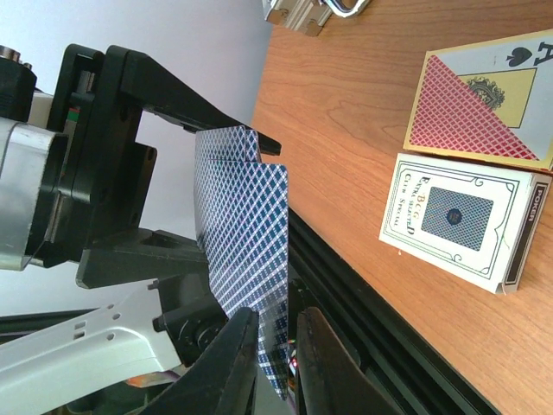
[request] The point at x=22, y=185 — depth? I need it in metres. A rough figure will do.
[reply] 0.09 metres.
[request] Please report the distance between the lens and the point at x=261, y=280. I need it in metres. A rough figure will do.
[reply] 0.11 metres, roughly.
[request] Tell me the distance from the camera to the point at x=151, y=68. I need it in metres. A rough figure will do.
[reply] Looks like 0.15 metres.
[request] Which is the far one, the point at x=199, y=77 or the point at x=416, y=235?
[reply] The point at x=199, y=77 sits farther back.
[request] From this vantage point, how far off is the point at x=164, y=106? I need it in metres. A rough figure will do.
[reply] I'd estimate 0.15 metres.
